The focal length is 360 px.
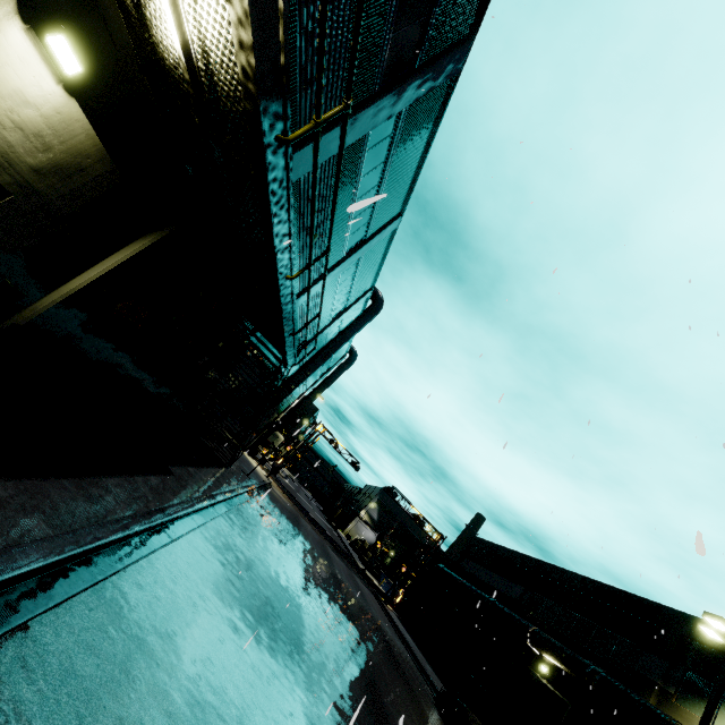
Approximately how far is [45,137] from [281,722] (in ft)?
31.6

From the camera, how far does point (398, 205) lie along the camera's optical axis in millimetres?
17781

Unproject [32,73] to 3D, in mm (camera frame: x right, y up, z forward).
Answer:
(-4042, 3543, 4438)

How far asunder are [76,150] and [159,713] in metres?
7.57

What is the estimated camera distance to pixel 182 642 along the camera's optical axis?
552 cm

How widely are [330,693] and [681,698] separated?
17017 millimetres

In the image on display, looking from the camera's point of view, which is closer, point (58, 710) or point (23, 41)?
point (58, 710)

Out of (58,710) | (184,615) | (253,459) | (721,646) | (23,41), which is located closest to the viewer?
(58,710)

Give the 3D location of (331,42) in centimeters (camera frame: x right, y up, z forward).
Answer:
(-64, 659, 746)

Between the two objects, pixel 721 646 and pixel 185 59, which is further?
pixel 721 646

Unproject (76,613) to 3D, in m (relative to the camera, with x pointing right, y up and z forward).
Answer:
(-3.40, -2.98, 4.31)

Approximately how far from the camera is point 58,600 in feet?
13.5

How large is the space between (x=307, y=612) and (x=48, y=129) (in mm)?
13992

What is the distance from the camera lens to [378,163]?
43.6 feet

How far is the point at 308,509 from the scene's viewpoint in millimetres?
58438

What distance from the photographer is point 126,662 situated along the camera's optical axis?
4352 mm

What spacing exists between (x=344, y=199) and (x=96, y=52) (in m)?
9.02

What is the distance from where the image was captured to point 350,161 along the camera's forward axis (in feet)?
37.6

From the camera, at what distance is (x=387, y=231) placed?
18922 millimetres

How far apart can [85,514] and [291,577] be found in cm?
1082

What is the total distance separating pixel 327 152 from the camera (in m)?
9.82

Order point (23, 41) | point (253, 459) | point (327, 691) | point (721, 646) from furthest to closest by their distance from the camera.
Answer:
1. point (253, 459)
2. point (721, 646)
3. point (327, 691)
4. point (23, 41)
